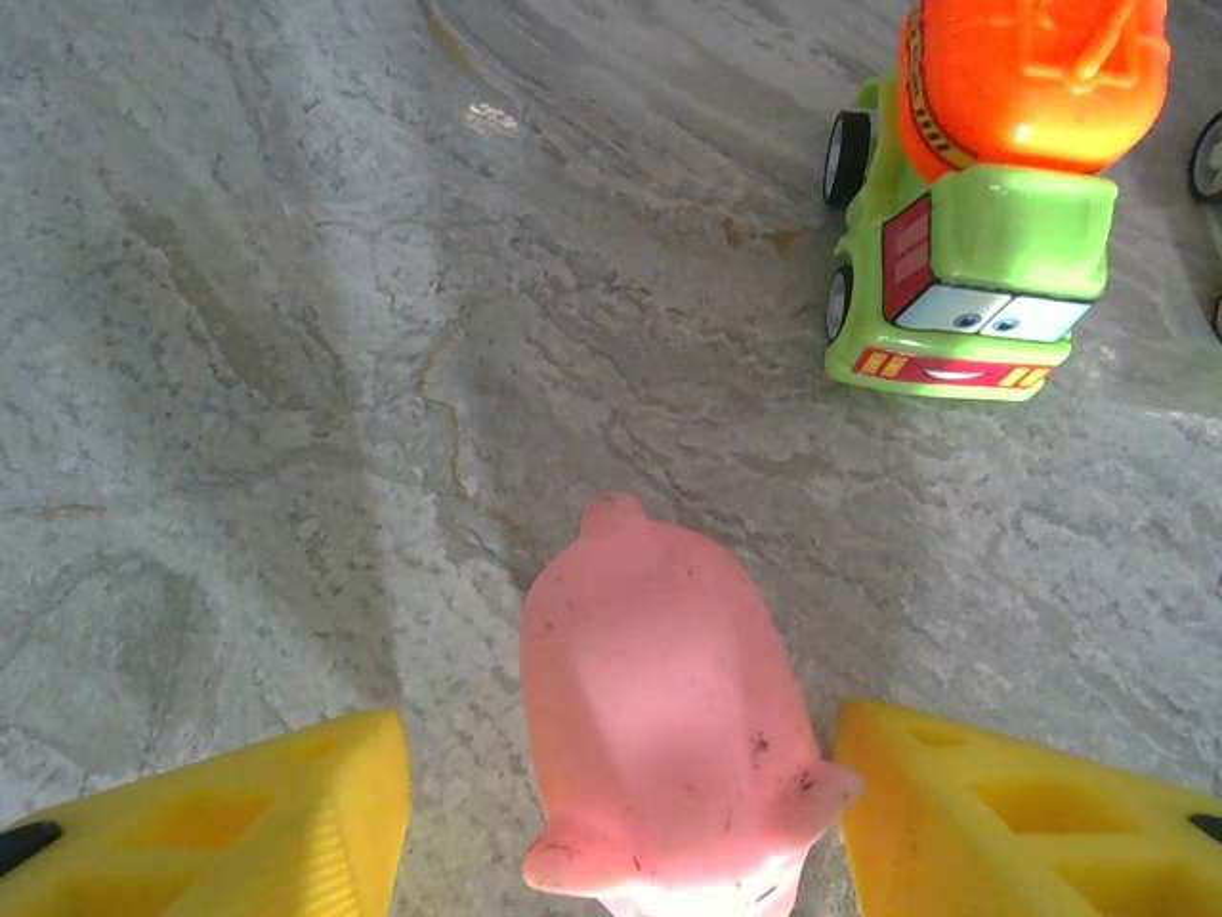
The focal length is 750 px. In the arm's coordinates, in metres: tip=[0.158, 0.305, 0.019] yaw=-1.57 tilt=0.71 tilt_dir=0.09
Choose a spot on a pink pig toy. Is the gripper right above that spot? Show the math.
Pink pig toy: at (690, 793)
Going straight down, the gripper lands at: (622, 741)
Gap right in the image ≈ 0.008 m
Gap up in the image ≈ -0.002 m
Image right, in the arm's axes = (cos(yaw), sin(yaw)) = (cos(-1.57), sin(-1.57)) = (0.001, -1.000)
Image up, in the arm's axes = (-sin(yaw), cos(yaw)) = (1.000, 0.001)
Move = gap right * image right + gap up * image up = 0.008 * (0.001, -1.000) + (-0.002) * (1.000, 0.001) = (-0.002, -0.008) m
Target = tip + move = (0.158, 0.305) + (-0.002, -0.008) = (0.156, 0.297) m
Length of the move = sqrt((-0.002)^2 + (-0.008)^2) = 0.008 m
Lined up (within 0.02 m)? 0.008 < 0.02, so yes
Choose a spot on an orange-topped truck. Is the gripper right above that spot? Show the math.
Orange-topped truck: at (965, 157)
Going straight down, the gripper lands at: (622, 741)
Gap right in the image ≈ 0.041 m
Gap up in the image ≈ 0.064 m
Image right, in the arm's axes = (cos(yaw), sin(yaw)) = (cos(-1.57), sin(-1.57)) = (0.001, -1.000)
Image up, in the arm's axes = (-sin(yaw), cos(yaw)) = (1.000, 0.001)
Move = gap right * image right + gap up * image up = 0.041 * (0.001, -1.000) + 0.064 * (1.000, 0.001) = (0.064, -0.041) m
Target = tip + move = (0.158, 0.305) + (0.064, -0.041) = (0.222, 0.264) m
Length of the move = sqrt(0.064^2 + (-0.041)^2) = 0.076 m
Lined up (within 0.02 m)? 0.076 >= 0.02, so no
